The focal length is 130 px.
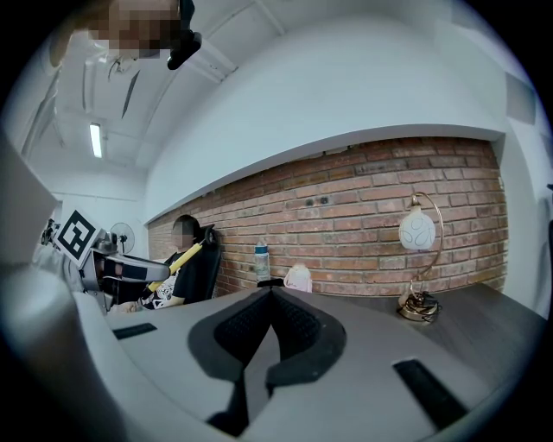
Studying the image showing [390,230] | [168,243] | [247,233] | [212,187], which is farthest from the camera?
[168,243]

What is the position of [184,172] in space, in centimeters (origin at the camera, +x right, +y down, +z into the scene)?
(-89.1, -49.3, 108.5)

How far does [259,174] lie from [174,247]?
1.566m

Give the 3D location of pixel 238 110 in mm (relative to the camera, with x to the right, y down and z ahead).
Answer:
(-258, -786, 725)

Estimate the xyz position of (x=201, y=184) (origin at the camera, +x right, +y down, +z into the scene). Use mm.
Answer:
(-545, -283, 876)

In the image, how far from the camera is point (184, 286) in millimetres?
644

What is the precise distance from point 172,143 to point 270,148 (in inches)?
79.97

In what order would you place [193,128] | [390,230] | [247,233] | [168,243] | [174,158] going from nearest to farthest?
[390,230]
[247,233]
[193,128]
[174,158]
[168,243]

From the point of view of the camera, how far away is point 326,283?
0.548 m

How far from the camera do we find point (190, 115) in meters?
1.261

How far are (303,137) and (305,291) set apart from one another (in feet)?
2.035

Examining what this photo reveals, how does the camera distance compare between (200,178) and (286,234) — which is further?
(200,178)

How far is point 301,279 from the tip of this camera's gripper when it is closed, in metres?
0.411

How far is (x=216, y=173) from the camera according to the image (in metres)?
0.783

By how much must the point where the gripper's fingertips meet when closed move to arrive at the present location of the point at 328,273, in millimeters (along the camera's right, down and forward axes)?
(253, 180, 440)

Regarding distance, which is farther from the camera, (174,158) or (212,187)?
(174,158)

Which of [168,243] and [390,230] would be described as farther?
[168,243]

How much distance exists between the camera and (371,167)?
46.6cm

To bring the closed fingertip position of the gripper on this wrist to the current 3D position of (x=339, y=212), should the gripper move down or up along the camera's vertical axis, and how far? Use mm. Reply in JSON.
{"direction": "up", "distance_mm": 95}

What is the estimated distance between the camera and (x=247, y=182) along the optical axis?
0.821 meters

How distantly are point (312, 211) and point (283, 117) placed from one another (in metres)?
0.488

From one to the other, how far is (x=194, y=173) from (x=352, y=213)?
1165mm

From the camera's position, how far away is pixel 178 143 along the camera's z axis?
133.6 cm

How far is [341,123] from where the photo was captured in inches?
15.99

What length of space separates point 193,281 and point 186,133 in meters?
1.661

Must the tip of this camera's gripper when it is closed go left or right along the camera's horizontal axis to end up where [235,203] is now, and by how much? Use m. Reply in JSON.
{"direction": "left", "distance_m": 0.265}

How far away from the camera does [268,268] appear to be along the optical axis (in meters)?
0.658
